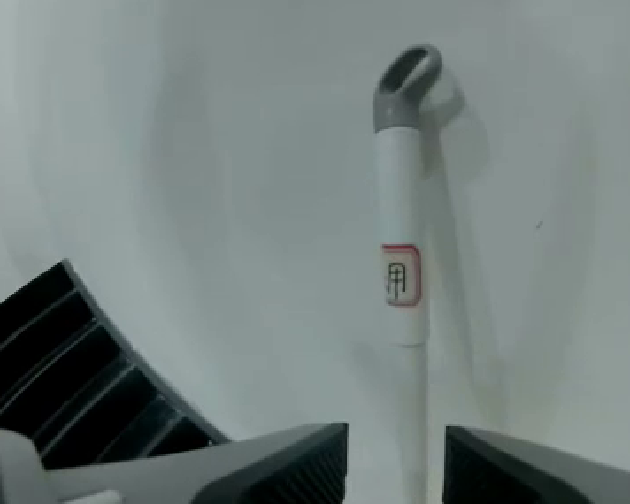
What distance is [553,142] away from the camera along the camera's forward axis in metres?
0.09

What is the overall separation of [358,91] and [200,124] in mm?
149

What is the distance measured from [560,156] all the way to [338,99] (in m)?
0.12

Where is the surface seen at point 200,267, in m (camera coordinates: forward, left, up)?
(0.301, 0.125, -0.015)

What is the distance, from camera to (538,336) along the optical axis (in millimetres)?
107

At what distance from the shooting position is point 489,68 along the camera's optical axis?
94 millimetres

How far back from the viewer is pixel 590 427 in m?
0.09

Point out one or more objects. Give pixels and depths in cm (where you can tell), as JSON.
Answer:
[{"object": "white wall", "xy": [188, 114], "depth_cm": 23.1}, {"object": "broom", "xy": [402, 287]}]

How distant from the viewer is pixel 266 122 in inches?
7.20

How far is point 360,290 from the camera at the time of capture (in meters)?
0.18

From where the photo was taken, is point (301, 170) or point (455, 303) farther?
point (301, 170)

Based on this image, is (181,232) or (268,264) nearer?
(268,264)

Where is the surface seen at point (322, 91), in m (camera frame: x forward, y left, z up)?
(0.150, 0.000, 0.093)

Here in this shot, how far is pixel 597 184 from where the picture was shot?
77mm

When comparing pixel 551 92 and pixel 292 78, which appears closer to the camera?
pixel 551 92

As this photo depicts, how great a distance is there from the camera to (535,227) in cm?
10.1

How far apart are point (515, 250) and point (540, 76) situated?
84 mm

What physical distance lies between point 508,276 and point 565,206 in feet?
0.15
